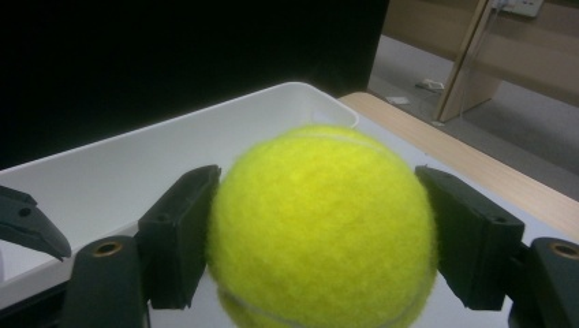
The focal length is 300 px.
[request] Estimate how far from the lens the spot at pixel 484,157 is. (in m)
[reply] 0.414 m.
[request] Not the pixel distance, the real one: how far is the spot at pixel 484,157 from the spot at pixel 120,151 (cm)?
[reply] 44.5 cm.
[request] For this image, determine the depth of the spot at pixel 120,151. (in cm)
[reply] 23.4 cm.
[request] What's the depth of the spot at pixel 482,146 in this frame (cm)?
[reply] 149.8 cm.
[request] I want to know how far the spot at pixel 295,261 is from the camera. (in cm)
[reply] 6.9 cm.
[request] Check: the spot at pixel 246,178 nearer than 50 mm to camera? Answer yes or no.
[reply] No.
